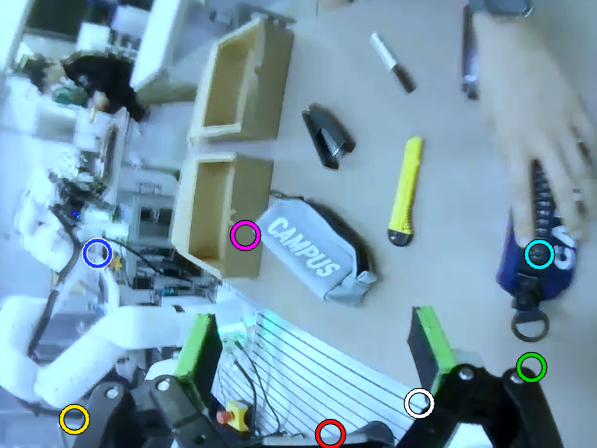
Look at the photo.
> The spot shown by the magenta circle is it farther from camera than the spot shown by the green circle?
yes
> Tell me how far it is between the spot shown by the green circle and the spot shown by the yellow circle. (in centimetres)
98.9
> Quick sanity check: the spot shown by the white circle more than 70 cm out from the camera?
no
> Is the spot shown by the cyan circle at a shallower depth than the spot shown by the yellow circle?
yes
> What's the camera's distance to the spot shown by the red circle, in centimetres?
69.9
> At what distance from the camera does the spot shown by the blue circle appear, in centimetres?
269.2
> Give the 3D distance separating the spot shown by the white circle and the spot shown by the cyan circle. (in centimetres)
40.2
